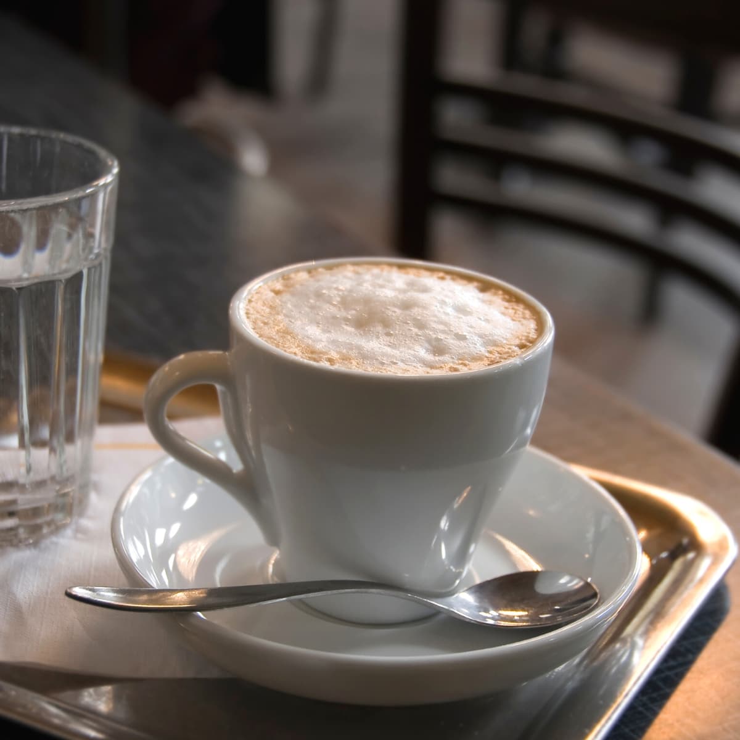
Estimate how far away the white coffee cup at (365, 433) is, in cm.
45.3
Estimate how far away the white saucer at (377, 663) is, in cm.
45.8
